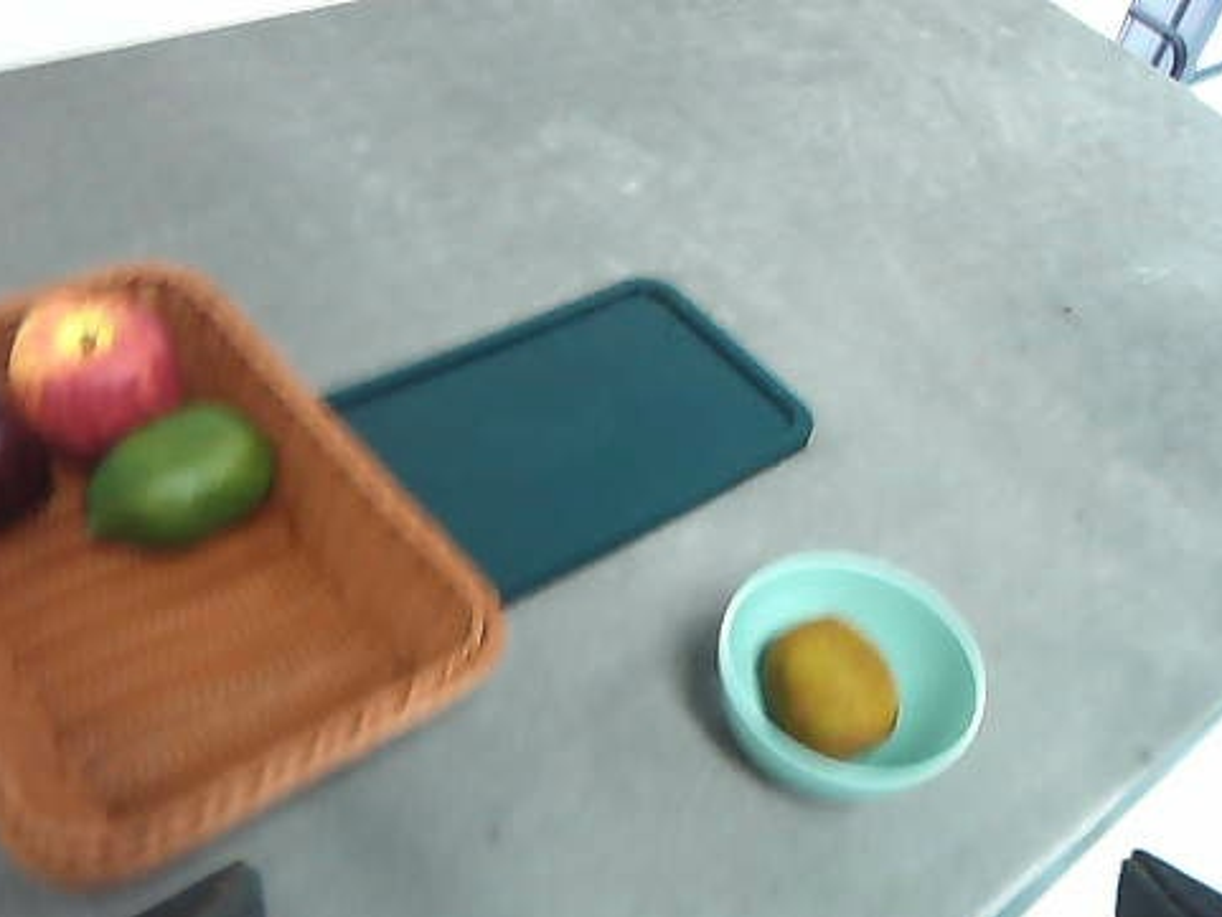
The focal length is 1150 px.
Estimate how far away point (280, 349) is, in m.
0.63
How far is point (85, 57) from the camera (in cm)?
76.0
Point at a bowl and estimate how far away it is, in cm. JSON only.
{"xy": [933, 649], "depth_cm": 53.9}
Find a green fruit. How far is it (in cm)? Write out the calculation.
Pixel: (194, 471)
Endpoints: (148, 424), (204, 535)
Size in the image = sqrt((204 - 148)^2 + (535 - 424)^2) = 124 px
Physical size ≈ 5.3 cm
Distance = focal length * physical size / size in the image = 1150 * 5.3 / 124 = 49.2 cm
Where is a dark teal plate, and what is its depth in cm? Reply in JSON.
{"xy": [555, 438], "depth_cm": 62.7}
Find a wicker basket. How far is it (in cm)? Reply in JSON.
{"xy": [120, 697], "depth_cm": 48.2}
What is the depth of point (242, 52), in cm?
79.6
